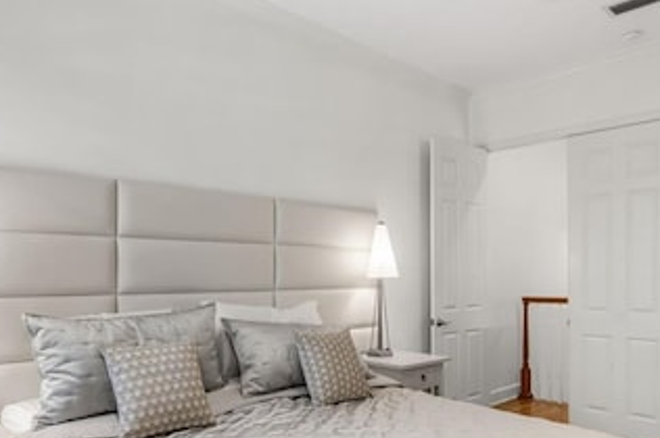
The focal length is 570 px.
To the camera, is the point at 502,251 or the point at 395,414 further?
the point at 502,251

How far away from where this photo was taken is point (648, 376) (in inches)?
151

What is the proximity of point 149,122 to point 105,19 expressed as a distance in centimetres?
49

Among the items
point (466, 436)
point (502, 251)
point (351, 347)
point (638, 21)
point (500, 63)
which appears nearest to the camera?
point (466, 436)

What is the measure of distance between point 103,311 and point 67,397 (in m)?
0.59

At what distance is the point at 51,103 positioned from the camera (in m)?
2.57

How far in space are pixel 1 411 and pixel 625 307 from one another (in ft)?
12.6

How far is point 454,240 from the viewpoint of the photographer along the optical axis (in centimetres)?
440

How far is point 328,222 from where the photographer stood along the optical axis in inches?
142

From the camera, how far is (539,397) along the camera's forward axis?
5193mm

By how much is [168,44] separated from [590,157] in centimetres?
306

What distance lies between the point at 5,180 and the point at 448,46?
9.35 feet

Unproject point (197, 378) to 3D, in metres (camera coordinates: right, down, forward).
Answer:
(-0.50, 0.61, 2.11)

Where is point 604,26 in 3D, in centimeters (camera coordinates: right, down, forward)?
(170, -118, 364)

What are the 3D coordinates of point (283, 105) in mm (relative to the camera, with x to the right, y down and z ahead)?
(-285, -670, 3534)

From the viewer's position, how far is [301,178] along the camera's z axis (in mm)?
3579

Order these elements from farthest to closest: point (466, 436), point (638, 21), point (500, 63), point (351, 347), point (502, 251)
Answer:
point (502, 251), point (500, 63), point (638, 21), point (351, 347), point (466, 436)

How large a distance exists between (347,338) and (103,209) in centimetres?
127

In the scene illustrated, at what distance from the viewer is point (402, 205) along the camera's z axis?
427 cm

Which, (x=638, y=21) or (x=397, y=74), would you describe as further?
(x=397, y=74)

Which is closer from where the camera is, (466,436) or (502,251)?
(466,436)

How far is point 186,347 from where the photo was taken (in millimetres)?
2180

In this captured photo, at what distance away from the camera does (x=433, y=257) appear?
13.8 feet
